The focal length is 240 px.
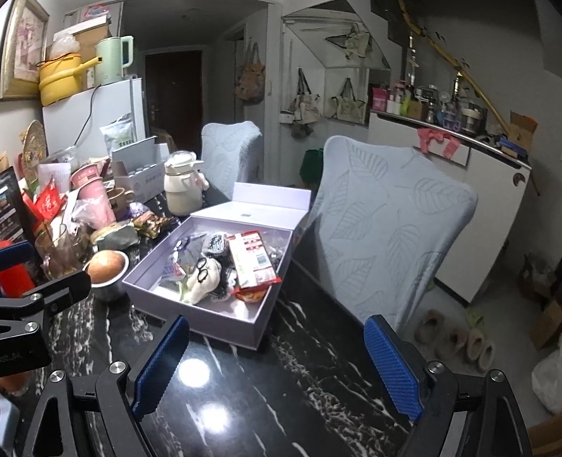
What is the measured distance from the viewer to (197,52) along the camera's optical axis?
115.23 inches

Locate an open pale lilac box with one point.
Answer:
[164, 294]

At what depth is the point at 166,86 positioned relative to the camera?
118.28 inches

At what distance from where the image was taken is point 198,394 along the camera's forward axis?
227mm

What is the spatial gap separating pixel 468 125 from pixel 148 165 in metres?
1.73

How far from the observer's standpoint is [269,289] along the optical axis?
315mm

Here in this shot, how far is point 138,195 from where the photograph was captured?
25.41 inches

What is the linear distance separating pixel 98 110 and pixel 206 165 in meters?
0.60

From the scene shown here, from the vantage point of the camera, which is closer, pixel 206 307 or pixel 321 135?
pixel 206 307

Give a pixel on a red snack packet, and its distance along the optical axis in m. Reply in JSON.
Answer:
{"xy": [251, 259], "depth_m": 0.362}

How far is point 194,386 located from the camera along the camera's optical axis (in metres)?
0.24

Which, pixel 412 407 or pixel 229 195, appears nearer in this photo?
pixel 412 407

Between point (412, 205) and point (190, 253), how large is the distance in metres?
0.48

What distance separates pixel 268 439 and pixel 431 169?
23.82 inches

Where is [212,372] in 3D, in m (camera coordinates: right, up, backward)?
(-0.087, -0.179, -0.257)

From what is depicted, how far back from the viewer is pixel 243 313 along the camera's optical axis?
0.34 m

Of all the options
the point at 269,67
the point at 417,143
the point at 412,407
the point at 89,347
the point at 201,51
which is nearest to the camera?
the point at 412,407

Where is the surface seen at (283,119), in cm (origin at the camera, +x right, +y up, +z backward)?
(2.6, 95.9, -199.3)

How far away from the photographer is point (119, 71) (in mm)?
755

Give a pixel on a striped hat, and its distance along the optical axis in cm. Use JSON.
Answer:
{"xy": [216, 244], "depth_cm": 39.3}
